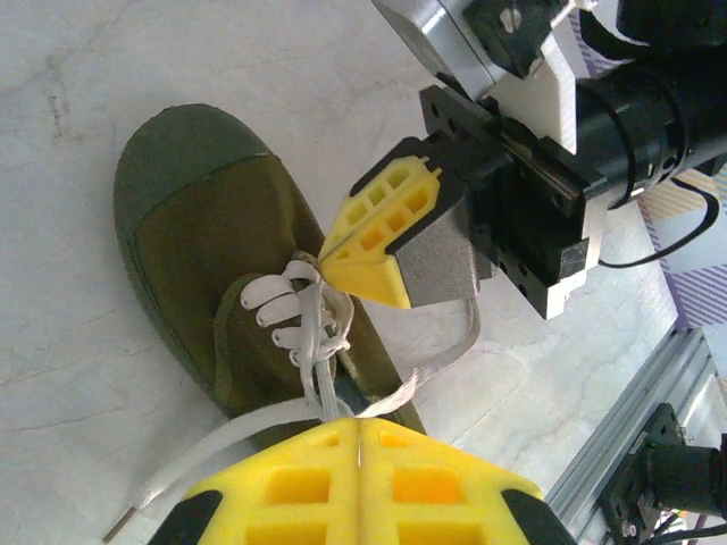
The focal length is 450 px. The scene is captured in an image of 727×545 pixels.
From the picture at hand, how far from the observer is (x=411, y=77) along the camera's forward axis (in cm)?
38.1

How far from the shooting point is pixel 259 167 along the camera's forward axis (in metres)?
0.225

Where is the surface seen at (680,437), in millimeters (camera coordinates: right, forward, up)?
(388, 528, -196)

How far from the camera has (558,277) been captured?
16.9 cm

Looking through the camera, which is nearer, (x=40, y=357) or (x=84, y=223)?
(x=40, y=357)

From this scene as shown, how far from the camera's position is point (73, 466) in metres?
0.187

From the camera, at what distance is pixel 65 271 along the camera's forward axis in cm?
20.0

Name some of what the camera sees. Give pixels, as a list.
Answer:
- laces (314, 324)

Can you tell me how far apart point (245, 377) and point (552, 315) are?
0.445ft

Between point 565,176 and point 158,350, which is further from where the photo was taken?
point 158,350

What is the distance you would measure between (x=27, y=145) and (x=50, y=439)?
0.131m

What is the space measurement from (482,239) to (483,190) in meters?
0.023

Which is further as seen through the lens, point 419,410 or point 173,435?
point 419,410

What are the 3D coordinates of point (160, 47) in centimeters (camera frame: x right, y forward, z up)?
(-11.1, 25.0, 12.9)

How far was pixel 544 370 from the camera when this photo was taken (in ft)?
1.336

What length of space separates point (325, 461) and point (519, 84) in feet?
0.462

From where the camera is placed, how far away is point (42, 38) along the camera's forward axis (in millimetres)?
215

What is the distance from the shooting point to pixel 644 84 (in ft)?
0.587
